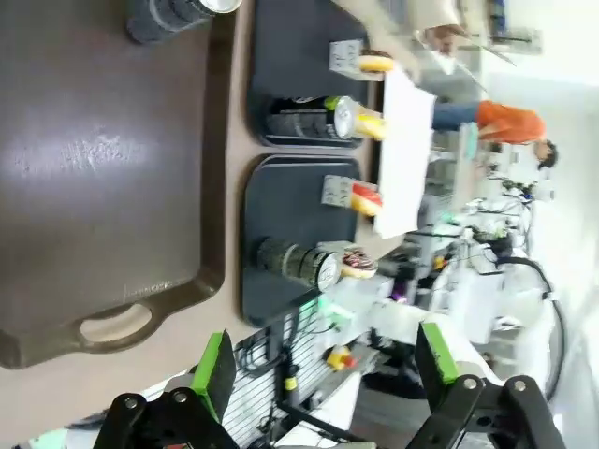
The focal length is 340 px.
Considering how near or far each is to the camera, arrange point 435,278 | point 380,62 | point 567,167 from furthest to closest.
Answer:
1. point 567,167
2. point 435,278
3. point 380,62

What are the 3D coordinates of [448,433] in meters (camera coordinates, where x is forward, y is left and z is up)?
(0.071, -0.039, -0.053)

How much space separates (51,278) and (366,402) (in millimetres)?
4516

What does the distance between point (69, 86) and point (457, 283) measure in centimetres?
285.0

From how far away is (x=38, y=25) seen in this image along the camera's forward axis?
0.184m

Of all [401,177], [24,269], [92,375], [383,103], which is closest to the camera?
[24,269]

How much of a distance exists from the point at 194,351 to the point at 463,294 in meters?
2.590

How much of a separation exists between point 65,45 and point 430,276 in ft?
9.564

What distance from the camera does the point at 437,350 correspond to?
113mm

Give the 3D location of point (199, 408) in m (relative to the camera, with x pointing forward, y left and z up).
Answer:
(0.106, 0.035, -0.064)

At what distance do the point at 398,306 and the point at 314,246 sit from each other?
0.507 m

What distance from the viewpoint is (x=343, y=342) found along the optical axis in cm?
111.6

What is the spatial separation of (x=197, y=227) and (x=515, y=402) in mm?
363

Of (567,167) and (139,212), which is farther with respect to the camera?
(567,167)

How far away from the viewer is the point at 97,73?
24.6 centimetres

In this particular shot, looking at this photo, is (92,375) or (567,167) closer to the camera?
(92,375)

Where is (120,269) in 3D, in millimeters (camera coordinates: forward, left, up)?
(309, 181, -41)

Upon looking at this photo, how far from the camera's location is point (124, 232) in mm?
307

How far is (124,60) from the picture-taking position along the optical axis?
26.3cm

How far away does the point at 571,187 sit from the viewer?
3.181m

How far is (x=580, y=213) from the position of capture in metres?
3.137

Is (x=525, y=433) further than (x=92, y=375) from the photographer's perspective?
No

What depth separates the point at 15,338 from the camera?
0.218 metres
